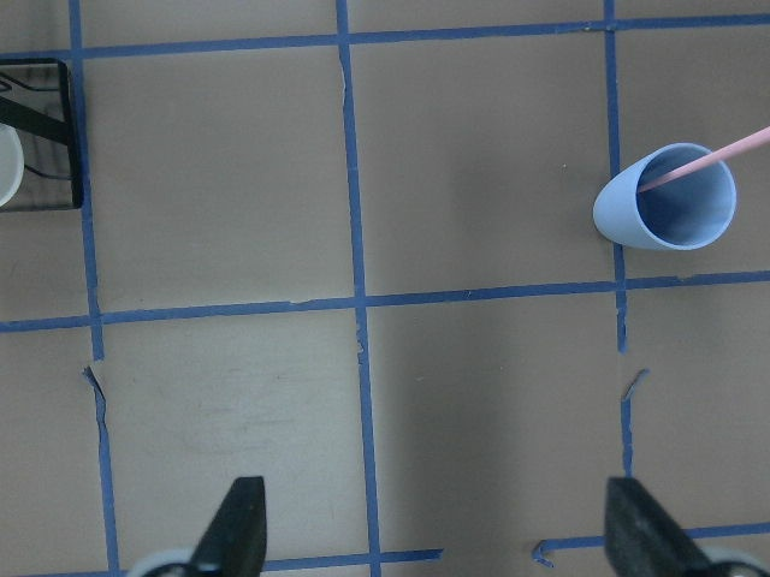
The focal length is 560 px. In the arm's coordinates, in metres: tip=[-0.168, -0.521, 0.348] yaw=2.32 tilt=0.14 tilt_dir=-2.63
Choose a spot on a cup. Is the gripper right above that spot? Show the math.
Cup: at (686, 213)
Going straight down, the gripper lands at: (393, 360)
Offset right in the picture ≈ 0.245 m
Offset up in the picture ≈ 0.123 m
Picture right, in the arm's axes = (cos(yaw), sin(yaw)) = (cos(2.32), sin(2.32)) = (-0.681, 0.732)
Picture up, in the arm's axes = (-sin(yaw), cos(yaw)) = (-0.732, -0.681)
Move = offset right · picture right + offset up · picture up = 0.245 · (-0.681, 0.732) + 0.123 · (-0.732, -0.681) = (-0.257, 0.096) m
Goal = tip + move = (-0.168, -0.521) + (-0.257, 0.096) = (-0.425, -0.425) m
Length of the move = √((-0.257)² + 0.096²) = 0.274 m
Lined up (within 0.02 m)? 0.274 ≥ 0.02, so no
